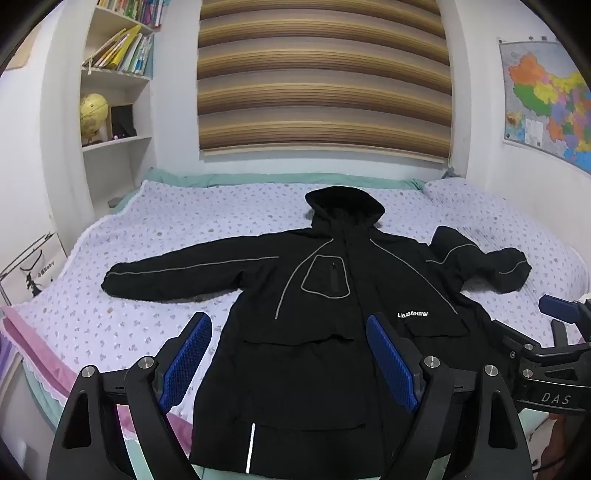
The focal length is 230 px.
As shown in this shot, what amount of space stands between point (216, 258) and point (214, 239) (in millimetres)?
180

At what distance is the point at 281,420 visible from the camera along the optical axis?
22.4 centimetres

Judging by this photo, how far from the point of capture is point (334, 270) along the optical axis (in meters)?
0.52

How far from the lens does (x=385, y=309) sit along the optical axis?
0.40 meters

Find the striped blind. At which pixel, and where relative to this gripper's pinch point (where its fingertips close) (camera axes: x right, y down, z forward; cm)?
(325, 77), offset (15.5, -83.5, 68.3)

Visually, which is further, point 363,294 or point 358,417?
point 363,294

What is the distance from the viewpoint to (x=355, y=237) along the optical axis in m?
0.64

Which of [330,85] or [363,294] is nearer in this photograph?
[363,294]

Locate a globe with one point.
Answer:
(93, 116)

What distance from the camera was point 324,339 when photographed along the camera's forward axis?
33.5cm

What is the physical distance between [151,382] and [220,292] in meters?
0.41

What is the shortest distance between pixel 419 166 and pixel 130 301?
4.402ft

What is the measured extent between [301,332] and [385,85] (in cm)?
111.0

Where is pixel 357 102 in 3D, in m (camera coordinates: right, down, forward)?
(0.307, -0.695, 0.865)

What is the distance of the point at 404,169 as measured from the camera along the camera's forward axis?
3.442ft

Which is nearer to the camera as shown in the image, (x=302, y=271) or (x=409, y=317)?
(x=409, y=317)

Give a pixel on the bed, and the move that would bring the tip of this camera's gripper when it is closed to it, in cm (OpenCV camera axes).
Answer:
(147, 229), offset (-49.7, -11.2, 54.2)

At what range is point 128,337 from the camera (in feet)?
1.07

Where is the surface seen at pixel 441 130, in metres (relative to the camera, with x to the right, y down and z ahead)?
(0.793, -0.646, 0.889)

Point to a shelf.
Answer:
(114, 74)

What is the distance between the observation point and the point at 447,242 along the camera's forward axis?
0.51m
